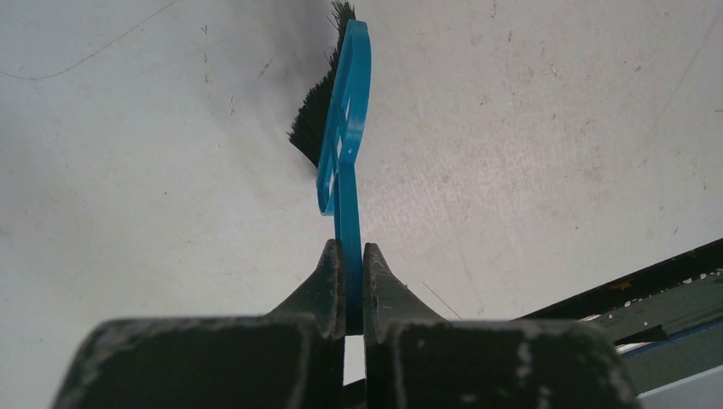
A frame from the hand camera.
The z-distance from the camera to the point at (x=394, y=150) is 0.25m.
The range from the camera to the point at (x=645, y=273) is 0.31m.
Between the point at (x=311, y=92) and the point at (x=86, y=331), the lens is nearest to the point at (x=311, y=92).
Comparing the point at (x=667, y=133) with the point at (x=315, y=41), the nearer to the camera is the point at (x=315, y=41).
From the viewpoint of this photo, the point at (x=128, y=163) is 0.23m away.
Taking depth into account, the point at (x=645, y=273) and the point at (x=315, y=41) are 0.33m apart.
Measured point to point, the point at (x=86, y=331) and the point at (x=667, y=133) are 0.45m apart.
